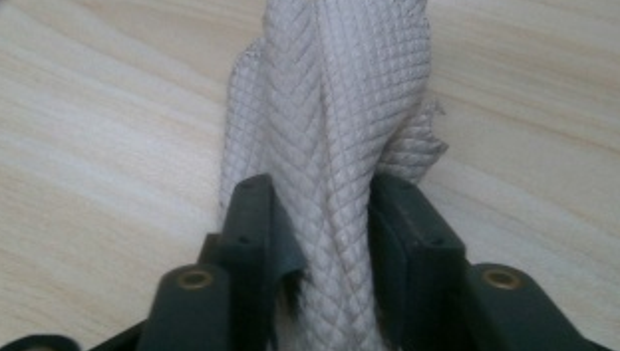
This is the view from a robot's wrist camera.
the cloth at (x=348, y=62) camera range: 0.096 meters.
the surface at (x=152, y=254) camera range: 0.116 meters.
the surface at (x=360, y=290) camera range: 0.079 meters.
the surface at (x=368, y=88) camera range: 0.095 meters.
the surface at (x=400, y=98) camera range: 0.097 meters.
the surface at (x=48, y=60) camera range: 0.138 meters.
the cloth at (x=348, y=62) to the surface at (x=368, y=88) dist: 0.007 meters.
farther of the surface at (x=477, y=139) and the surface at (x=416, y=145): The surface at (x=477, y=139).
